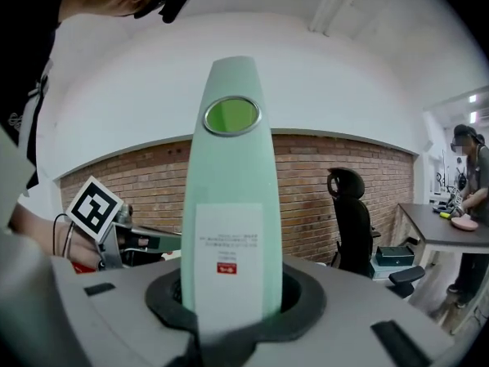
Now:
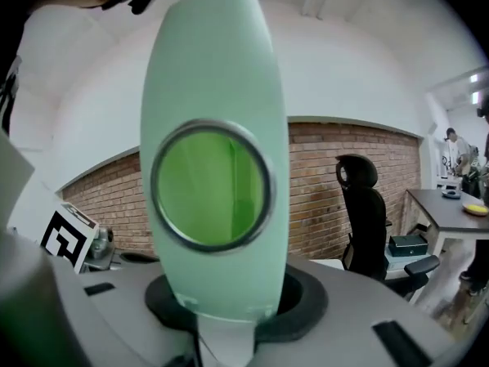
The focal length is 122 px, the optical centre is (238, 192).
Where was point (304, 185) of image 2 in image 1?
[297, 194]
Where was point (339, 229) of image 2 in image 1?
[329, 237]
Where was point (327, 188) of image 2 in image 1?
[319, 197]
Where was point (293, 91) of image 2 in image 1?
[294, 105]
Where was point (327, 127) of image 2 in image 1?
[323, 141]
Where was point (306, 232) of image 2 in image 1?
[296, 238]
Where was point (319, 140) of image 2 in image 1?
[314, 152]
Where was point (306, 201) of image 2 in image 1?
[298, 208]
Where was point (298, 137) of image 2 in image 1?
[295, 148]
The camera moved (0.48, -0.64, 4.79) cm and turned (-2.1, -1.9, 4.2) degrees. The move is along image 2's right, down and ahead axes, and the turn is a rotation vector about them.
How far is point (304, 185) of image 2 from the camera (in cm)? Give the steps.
Same point in image 1: (297, 194)
Lens distortion: small
Corrected for the turn = (297, 194) rotated by (2.1, 1.9, -4.2) degrees = (302, 185)
Disparity in x = 302 - 304 = -2 px, too small to triangulate
Depth by eye ≈ 78.2 cm
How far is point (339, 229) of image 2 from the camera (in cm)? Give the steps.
Same point in image 1: (329, 237)
Lens distortion: too large to triangulate
Depth by eye ≈ 80.7 cm
